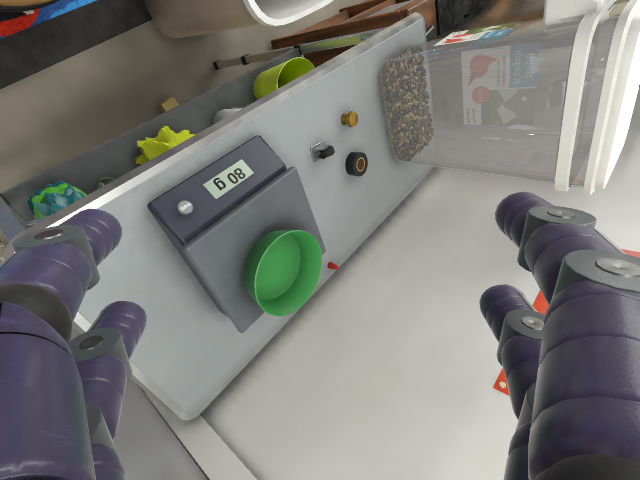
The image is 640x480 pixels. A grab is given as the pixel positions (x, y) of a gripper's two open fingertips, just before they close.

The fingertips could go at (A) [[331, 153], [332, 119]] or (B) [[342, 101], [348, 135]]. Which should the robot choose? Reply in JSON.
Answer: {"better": "B", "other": "misses"}

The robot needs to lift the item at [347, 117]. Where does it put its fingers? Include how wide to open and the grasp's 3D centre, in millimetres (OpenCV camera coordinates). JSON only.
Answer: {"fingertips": [[345, 131], [346, 106]], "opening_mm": 48, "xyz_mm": [53, -248, 704]}

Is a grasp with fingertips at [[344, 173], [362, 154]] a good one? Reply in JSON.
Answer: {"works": true}

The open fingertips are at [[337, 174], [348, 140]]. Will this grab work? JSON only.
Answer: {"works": false, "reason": "misses"}

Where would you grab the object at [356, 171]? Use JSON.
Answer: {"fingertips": [[352, 180], [356, 146]]}

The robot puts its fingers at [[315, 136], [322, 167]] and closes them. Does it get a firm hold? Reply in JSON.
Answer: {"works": true}

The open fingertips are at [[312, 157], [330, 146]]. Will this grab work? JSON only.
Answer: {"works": true}

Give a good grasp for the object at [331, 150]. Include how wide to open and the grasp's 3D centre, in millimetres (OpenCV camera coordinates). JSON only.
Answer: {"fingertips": [[318, 140], [323, 161]], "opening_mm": 42, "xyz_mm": [2, -173, 672]}

